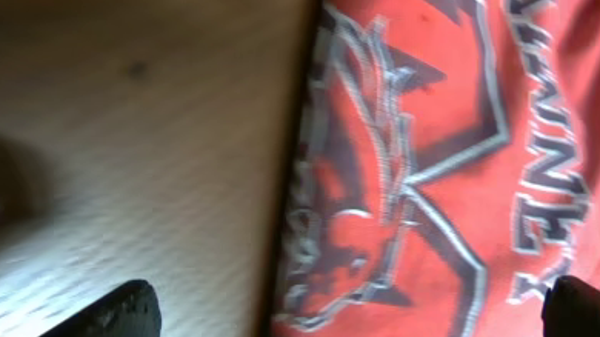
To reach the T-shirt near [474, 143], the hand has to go right.
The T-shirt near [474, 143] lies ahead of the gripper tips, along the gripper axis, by 8.0 centimetres.
